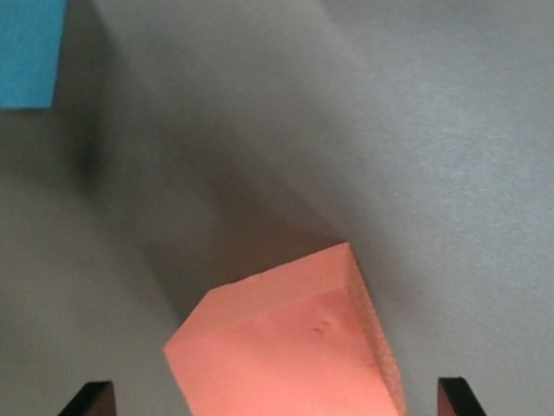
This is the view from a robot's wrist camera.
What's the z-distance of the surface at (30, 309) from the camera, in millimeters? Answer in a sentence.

In this image, the depth of the surface at (30, 309) is roughly 242 mm.

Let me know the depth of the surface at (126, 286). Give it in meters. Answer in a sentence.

The distance from the camera to the surface at (126, 286) is 0.235 m.

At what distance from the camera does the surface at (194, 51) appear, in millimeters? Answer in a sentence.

In camera coordinates, the surface at (194, 51) has a depth of 215 mm.

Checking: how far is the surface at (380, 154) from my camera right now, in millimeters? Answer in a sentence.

The surface at (380, 154) lies at roughly 214 mm from the camera.

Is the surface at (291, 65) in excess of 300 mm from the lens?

no

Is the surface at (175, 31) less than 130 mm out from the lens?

no

